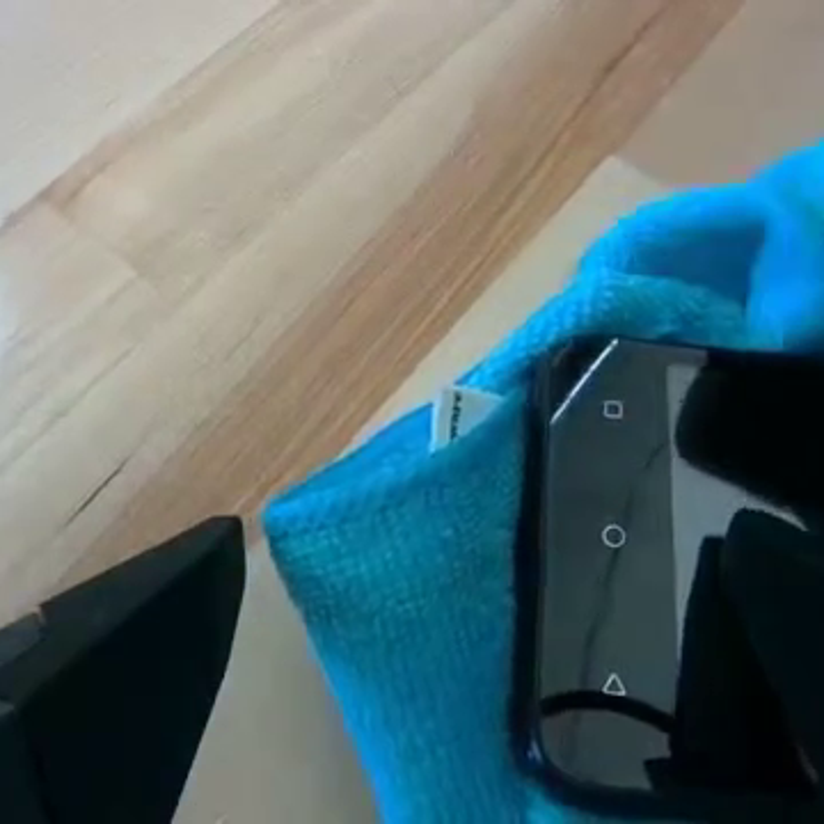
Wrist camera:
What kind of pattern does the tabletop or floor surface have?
Wood grain
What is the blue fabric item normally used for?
It is normally used for wiping or drying things.
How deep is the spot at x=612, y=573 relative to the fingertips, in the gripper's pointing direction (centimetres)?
Something like 0.5 centimetres.
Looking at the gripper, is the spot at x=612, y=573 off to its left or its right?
Looks like right.
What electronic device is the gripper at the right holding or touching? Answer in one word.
Phone
